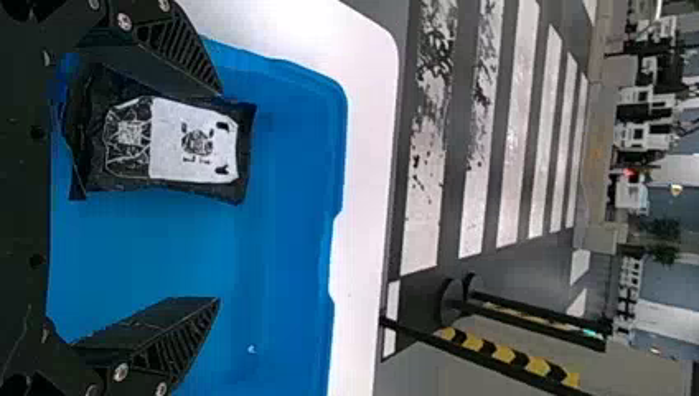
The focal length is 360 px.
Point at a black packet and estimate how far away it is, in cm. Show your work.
Pixel: (177, 152)
Opposite edges: (64, 131), (251, 135)
Span in pixels = sqrt((251 - 64)^2 + (135 - 131)^2) = 187 px
True span ≈ 13.0 cm
Distance = focal length * true span / span in pixels = 360 * 13.0 / 187 = 25.0 cm
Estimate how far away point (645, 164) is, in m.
8.017
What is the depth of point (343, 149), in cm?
32.8
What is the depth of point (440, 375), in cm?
239.6
